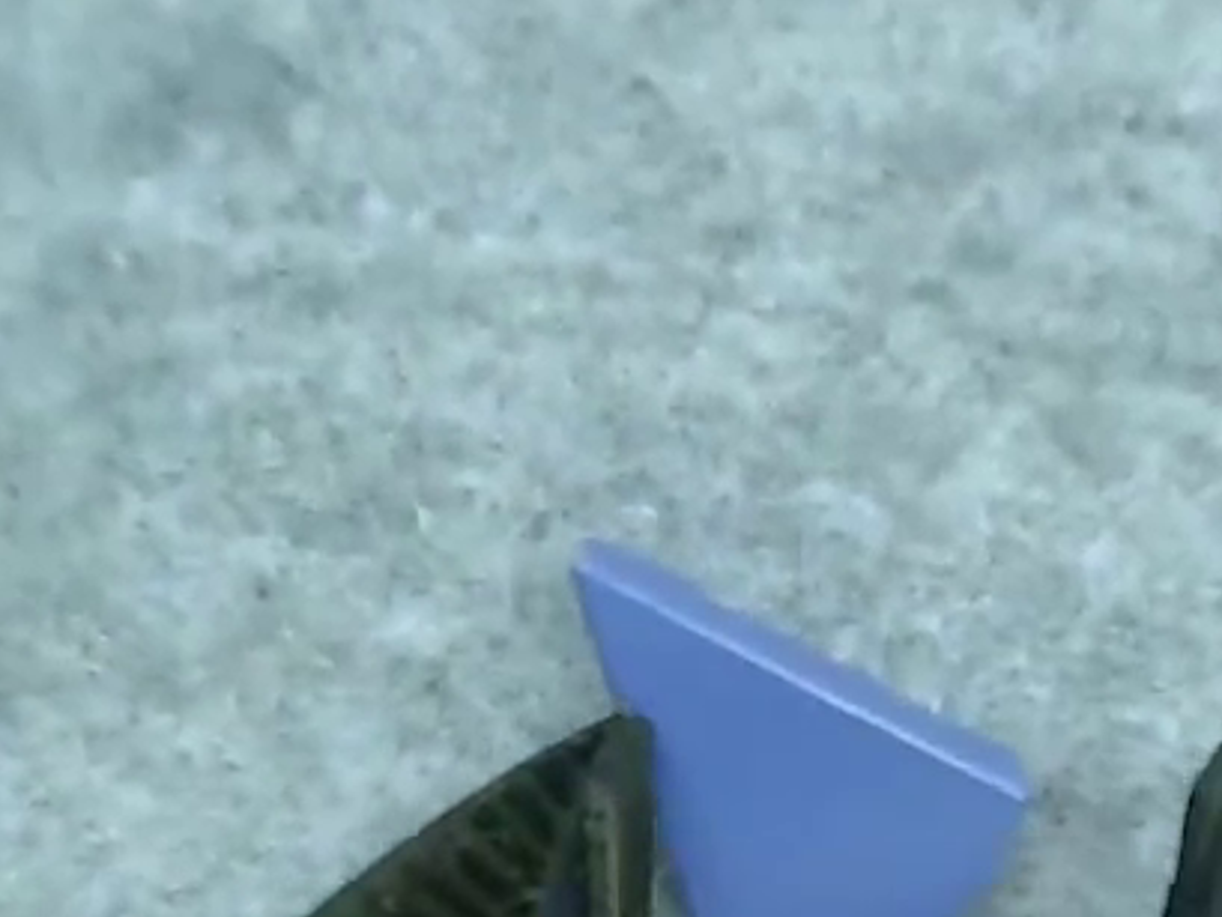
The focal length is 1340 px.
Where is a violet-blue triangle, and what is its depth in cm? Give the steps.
Pixel: (796, 831)
Endpoints: (667, 854), (995, 744)
Apparent size = √((995 − 667)² + (854 − 744)²) = 346 px
Real size ≈ 3.1 cm
Distance from the camera = focal length × real size / apparent size = 1340 × 3.1 / 346 = 12.0 cm
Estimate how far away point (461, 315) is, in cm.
12.0
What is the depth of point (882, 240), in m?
0.119
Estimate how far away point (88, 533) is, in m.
0.125
